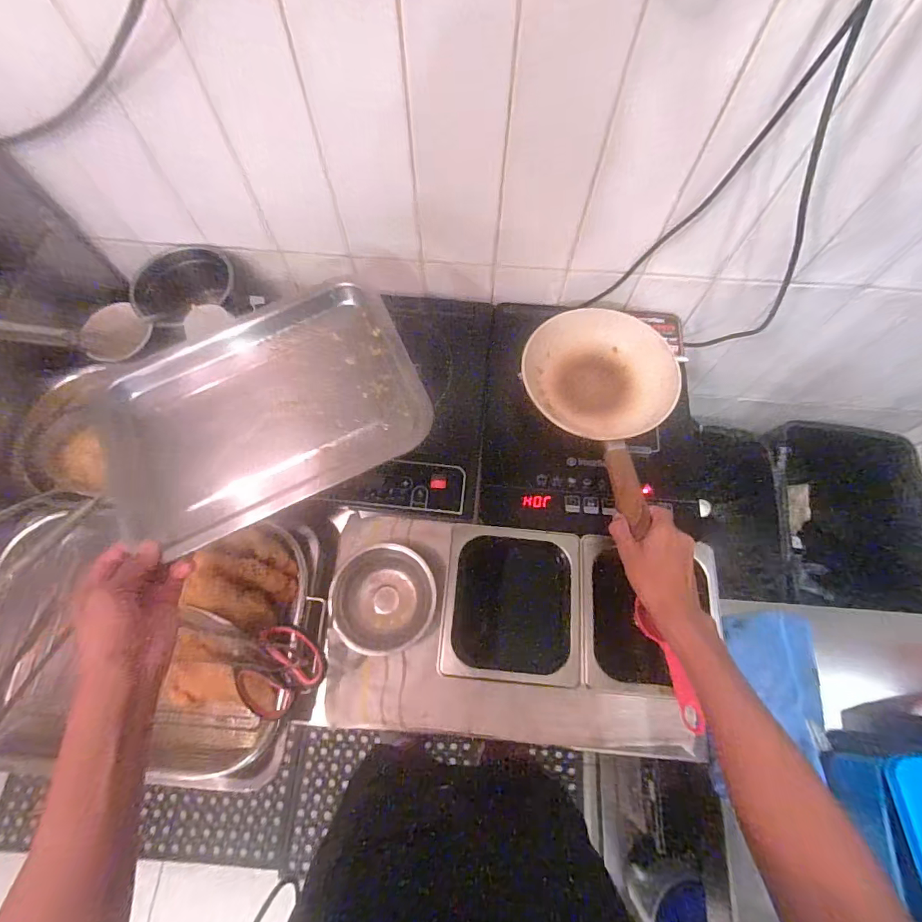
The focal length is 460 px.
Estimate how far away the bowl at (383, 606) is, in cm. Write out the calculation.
Endpoints: (383, 543), (382, 655)
Real size ≈ 14.3 cm
Apparent size = √((383 − 382)² + (655 − 543)²) = 112 px
Distance from the camera = focal length × real size / apparent size = 460 × 14.3 / 112 = 58.7 cm
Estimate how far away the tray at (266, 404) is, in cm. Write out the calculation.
Endpoints: (106, 486), (405, 346)
Real size ≈ 34.2 cm
Apparent size = √((405 − 106)² + (486 − 346)²) = 330 px
Distance from the camera = focal length × real size / apparent size = 460 × 34.2 / 330 = 47.7 cm
